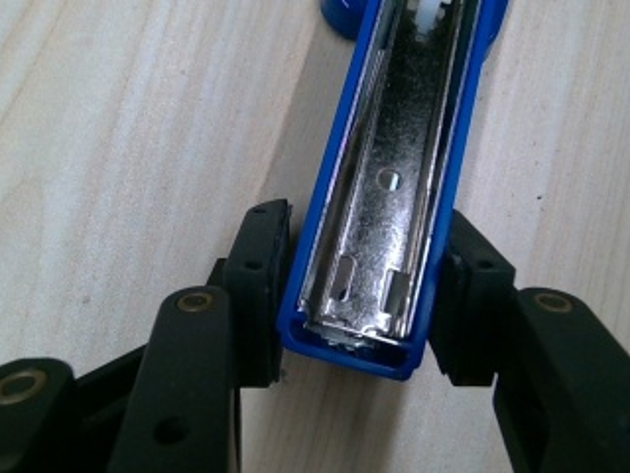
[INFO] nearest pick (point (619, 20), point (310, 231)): point (310, 231)
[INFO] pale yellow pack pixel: pale yellow pack not found
